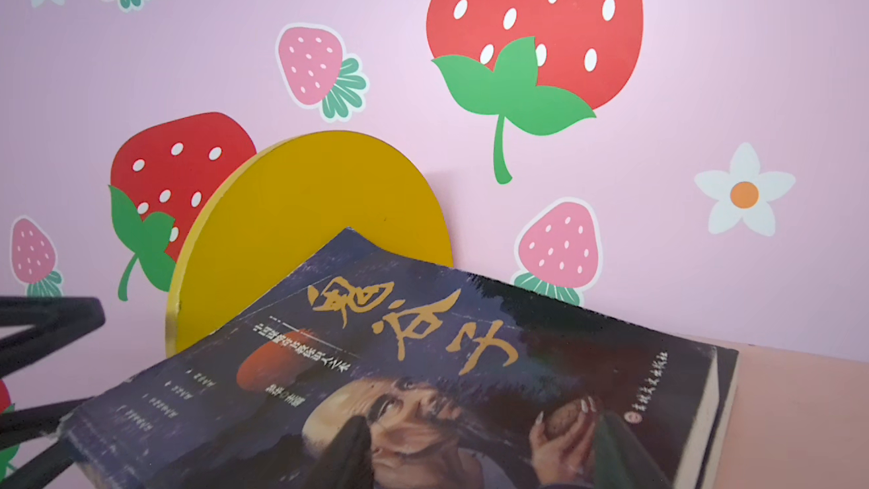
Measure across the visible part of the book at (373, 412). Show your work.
Actual size ≈ 25.7 cm
Edge pixels: (72, 412), (719, 412)
Apparent size = 719 - 72 = 647 px
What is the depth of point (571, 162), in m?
0.354
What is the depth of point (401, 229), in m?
0.321
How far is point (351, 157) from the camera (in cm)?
28.7
